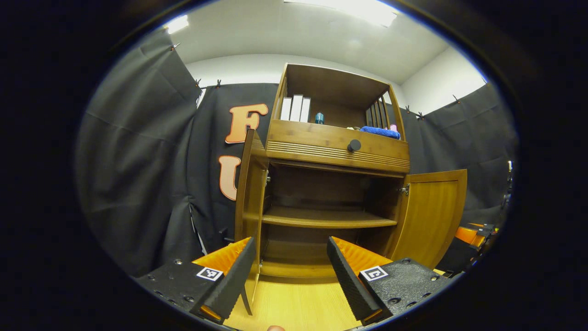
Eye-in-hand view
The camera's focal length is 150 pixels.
Question: Is the separation between the spot at pixel (387, 221) and the camera under 0.9 m?
[A] No
[B] Yes
Answer: B

Question: How far is the spot at pixel (361, 149) from me, looking through this camera?
[A] 0.479 m
[B] 0.308 m
Answer: A

Question: Checking: how far is the spot at pixel (213, 103) from my camera right now?
[A] 3.559 m
[B] 0.479 m
[C] 0.935 m
[D] 1.824 m
Answer: C

Question: What's the camera depth reading for the spot at pixel (208, 245)?
[A] 0.875 m
[B] 0.411 m
Answer: A

Question: Need to know the nearer one: the spot at pixel (362, 139) or the spot at pixel (325, 64).
[A] the spot at pixel (362, 139)
[B] the spot at pixel (325, 64)
Answer: A

Question: What's the z-distance of the spot at pixel (341, 177) from the camera?
[A] 0.481 m
[B] 1.323 m
[C] 0.798 m
[D] 0.290 m
Answer: C

